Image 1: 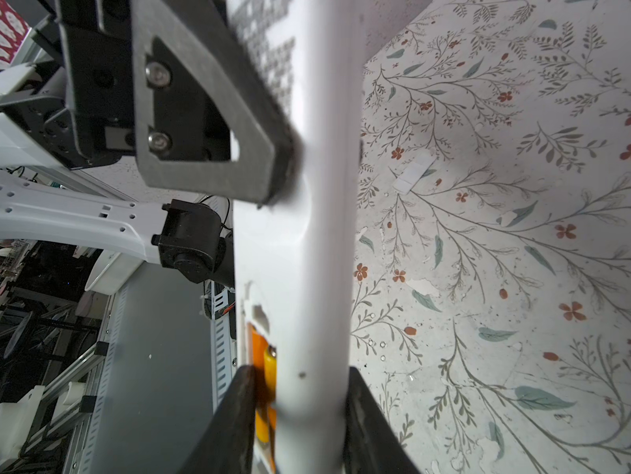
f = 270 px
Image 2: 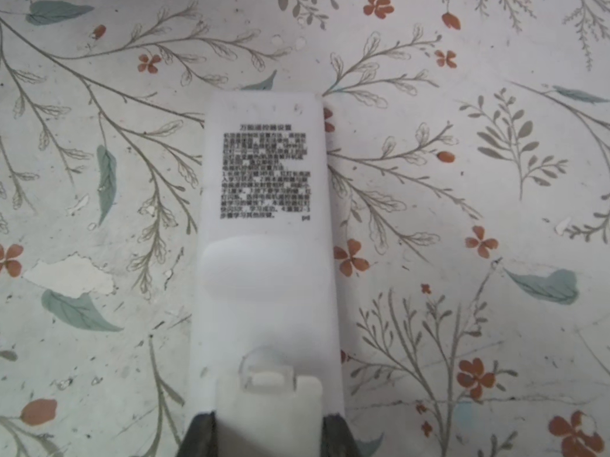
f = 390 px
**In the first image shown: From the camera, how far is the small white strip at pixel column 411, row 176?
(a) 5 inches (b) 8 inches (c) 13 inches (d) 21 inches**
(c) 13 inches

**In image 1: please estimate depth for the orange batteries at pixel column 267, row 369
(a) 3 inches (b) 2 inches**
(a) 3 inches

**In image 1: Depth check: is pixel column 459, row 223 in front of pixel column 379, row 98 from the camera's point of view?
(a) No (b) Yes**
(b) Yes

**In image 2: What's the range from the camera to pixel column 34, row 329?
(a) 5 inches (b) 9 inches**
(a) 5 inches

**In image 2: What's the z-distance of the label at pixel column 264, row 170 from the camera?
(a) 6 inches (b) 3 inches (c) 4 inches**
(a) 6 inches

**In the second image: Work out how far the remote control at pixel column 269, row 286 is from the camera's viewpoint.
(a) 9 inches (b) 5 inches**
(b) 5 inches

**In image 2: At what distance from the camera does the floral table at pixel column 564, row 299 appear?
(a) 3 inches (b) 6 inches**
(b) 6 inches

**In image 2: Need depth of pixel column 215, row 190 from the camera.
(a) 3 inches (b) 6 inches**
(b) 6 inches

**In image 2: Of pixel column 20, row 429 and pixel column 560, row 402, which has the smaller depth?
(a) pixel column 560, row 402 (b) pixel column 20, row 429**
(b) pixel column 20, row 429

